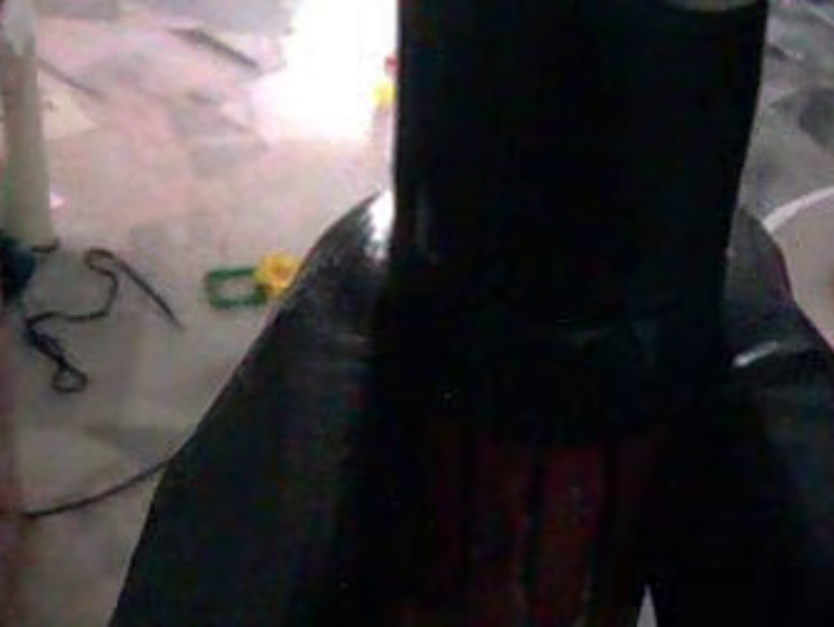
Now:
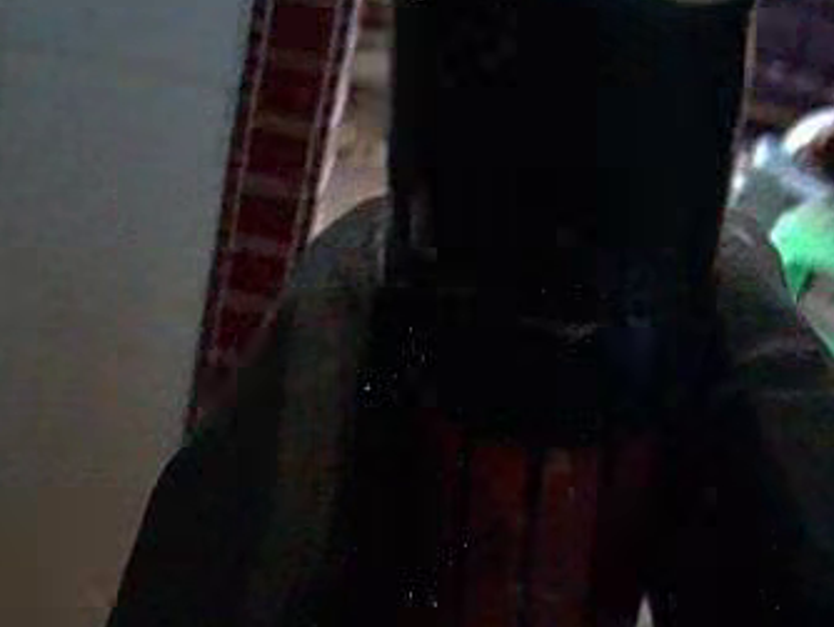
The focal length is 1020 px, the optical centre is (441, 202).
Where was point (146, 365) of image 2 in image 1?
out of view
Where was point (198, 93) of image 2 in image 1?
out of view
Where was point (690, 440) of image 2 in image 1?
on the gripper
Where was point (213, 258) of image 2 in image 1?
out of view
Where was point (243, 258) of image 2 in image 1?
out of view
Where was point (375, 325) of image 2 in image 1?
on the gripper
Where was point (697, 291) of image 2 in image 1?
on the gripper
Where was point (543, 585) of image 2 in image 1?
on the gripper
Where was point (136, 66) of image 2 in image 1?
out of view
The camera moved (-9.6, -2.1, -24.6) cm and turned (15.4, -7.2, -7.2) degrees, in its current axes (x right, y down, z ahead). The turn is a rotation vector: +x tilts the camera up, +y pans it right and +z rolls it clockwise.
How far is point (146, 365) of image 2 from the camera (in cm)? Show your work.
In image 1: out of view, so can't triangulate
Depth by eye ≈ 83.9 cm
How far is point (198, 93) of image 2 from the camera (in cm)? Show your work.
In image 1: out of view, so can't triangulate
Depth by eye ≈ 75.9 cm
